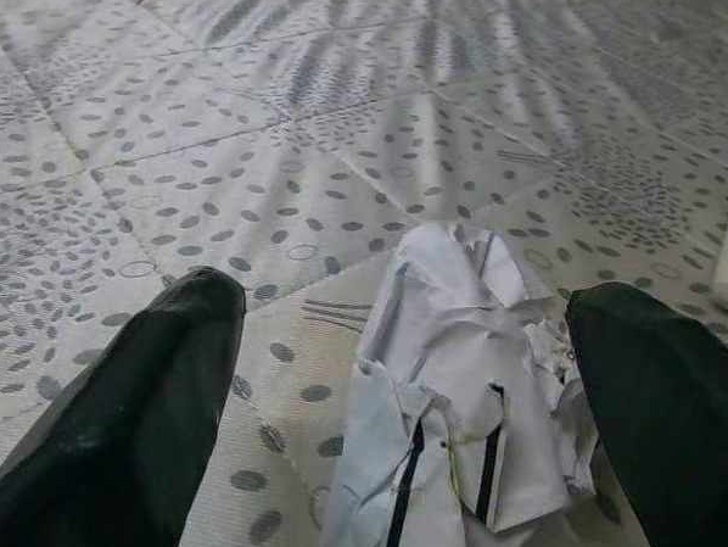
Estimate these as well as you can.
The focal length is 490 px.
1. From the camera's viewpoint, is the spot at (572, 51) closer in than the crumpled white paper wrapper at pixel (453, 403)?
no
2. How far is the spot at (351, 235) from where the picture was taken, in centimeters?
18.9 centimeters
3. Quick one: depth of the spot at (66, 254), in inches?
6.7 inches
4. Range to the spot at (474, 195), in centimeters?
21.7 centimeters
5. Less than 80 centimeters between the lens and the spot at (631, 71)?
yes
